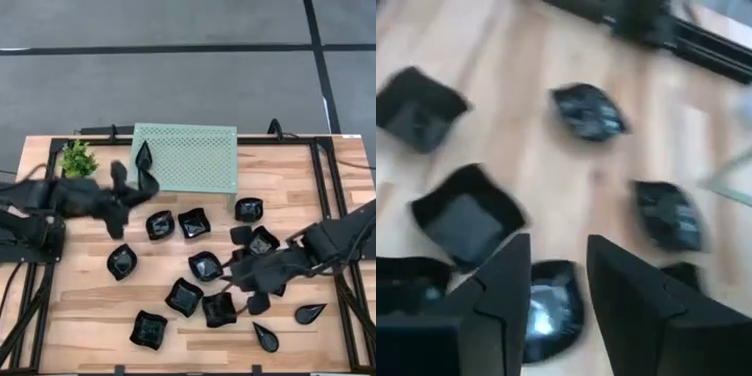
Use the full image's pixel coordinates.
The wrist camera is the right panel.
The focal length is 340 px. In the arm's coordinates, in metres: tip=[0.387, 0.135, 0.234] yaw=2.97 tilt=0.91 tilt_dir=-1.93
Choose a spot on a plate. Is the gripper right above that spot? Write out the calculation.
Plate: pixel (553, 303)
Spot straight below the gripper: (475, 337)
Gap right in the picture ≈ 0.067 m
Gap up in the picture ≈ 0.029 m
Picture right, in the arm's axes = (cos(yaw), sin(yaw)) = (cos(2.97), sin(2.97)) = (-0.985, 0.171)
Picture up, in the arm's axes = (-sin(yaw), cos(yaw)) = (-0.171, -0.985)
Move = gap right · picture right + gap up · picture up = 0.067 · (-0.985, 0.171) + 0.029 · (-0.171, -0.985) = (-0.071, -0.017) m
New position = tip + move = (0.387, 0.135) + (-0.071, -0.017) = (0.316, 0.118) m
Length of the move = √((-0.071)² + (-0.017)²) = 0.073 m
Lined up (within 0.02 m)? 0.073 ≥ 0.02, so no
